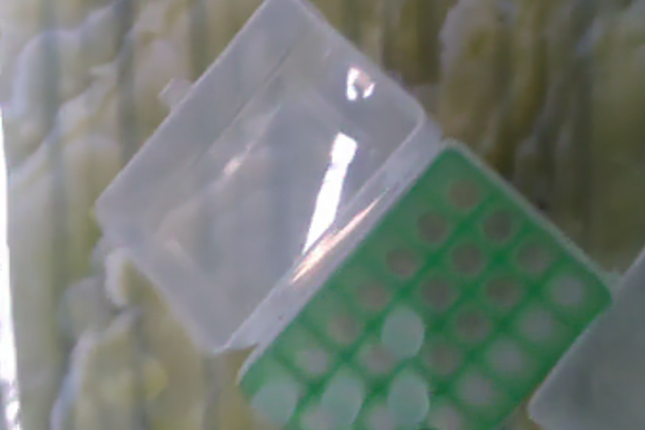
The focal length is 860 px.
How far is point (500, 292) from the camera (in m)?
0.320
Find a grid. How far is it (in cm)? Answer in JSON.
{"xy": [430, 334], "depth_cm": 32.1}
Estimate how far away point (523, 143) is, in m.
0.448
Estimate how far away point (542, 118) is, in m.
0.446
